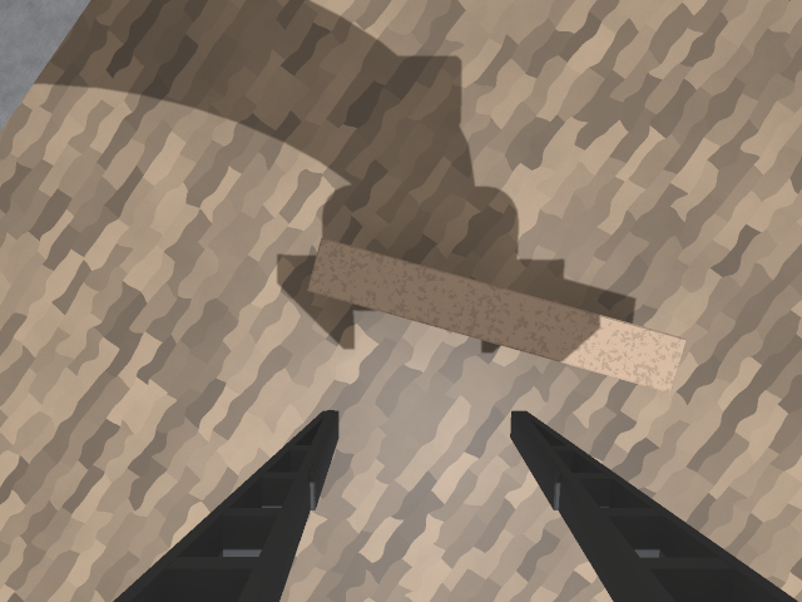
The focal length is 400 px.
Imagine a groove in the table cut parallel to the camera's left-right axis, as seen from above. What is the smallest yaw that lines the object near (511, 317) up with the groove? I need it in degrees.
16 deg

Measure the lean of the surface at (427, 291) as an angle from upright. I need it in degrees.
90 deg

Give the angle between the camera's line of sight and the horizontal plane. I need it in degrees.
87 deg

